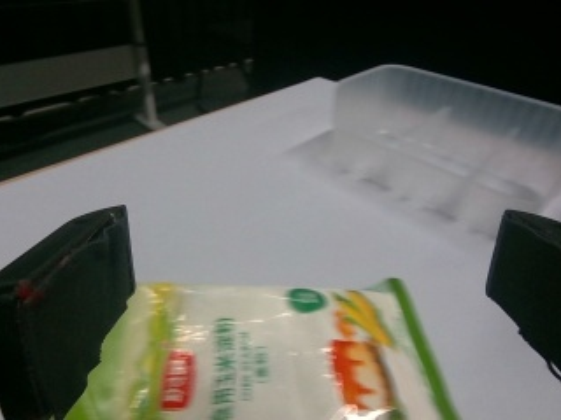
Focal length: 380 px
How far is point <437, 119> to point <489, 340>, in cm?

26.1cm

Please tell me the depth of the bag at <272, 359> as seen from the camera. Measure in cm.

21.4cm

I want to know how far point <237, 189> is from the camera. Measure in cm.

40.4cm

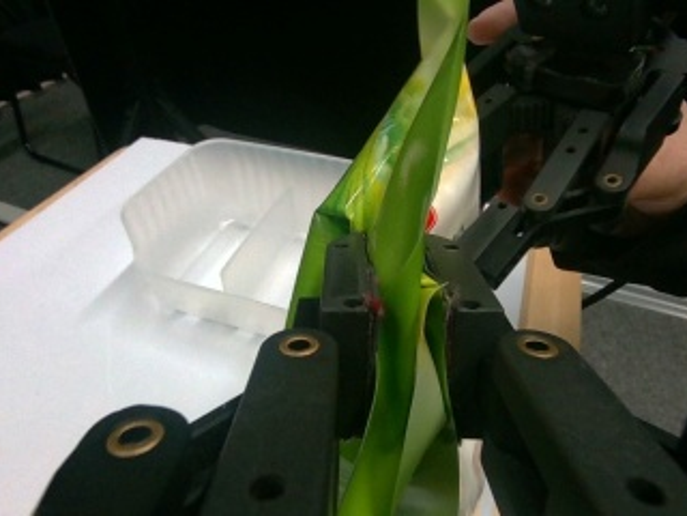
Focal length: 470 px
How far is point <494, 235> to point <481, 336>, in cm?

7.8cm

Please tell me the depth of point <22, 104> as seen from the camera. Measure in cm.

215.2cm

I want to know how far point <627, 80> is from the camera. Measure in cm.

16.0cm

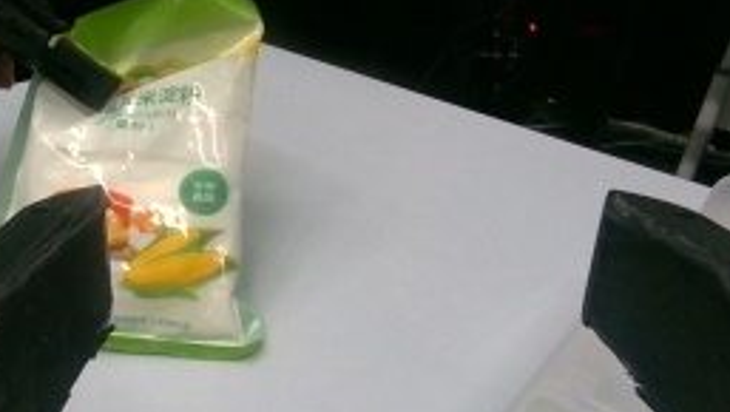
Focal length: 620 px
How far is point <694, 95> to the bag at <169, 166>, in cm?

217.4cm

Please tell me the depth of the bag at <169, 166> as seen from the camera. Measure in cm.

30.7cm

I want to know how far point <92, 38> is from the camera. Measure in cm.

32.3cm

